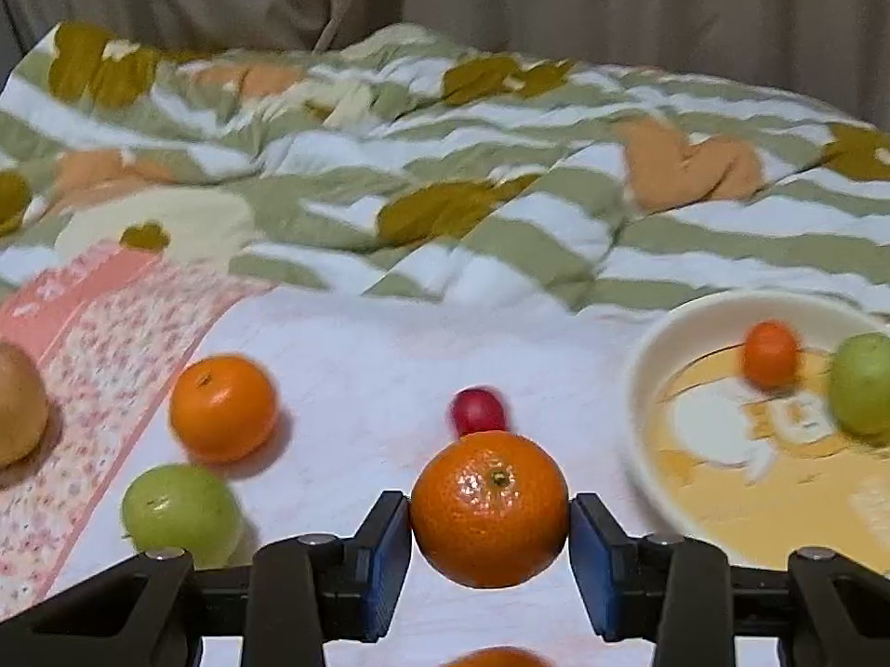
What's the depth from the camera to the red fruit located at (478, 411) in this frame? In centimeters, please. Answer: 34.0 cm
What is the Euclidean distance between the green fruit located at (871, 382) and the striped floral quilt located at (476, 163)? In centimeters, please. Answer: 71.7 cm
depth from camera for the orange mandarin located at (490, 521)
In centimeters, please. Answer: 13.0 cm
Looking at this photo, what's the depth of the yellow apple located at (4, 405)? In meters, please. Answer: 0.312 m
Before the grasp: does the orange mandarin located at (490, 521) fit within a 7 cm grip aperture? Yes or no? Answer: Yes
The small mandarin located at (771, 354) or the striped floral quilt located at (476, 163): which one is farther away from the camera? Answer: The striped floral quilt
